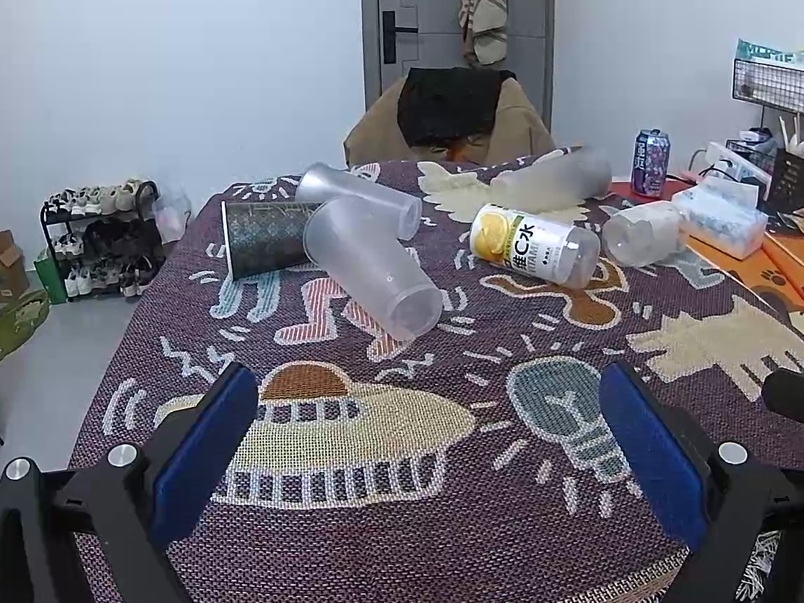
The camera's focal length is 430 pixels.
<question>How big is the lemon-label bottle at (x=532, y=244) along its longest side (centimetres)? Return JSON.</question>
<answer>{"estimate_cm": 13.8}</answer>
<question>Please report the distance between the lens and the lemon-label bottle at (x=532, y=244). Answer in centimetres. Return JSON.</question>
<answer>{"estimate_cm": 42.0}</answer>
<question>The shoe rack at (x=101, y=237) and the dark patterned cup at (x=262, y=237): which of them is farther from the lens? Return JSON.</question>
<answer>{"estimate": "shoe rack"}</answer>
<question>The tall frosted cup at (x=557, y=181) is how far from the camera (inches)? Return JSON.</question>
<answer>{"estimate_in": 24.3}</answer>
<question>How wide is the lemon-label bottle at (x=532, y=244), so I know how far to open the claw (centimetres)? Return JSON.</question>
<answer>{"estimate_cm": 6.0}</answer>
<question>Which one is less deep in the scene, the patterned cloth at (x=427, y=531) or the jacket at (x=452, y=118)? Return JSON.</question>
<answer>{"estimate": "patterned cloth"}</answer>
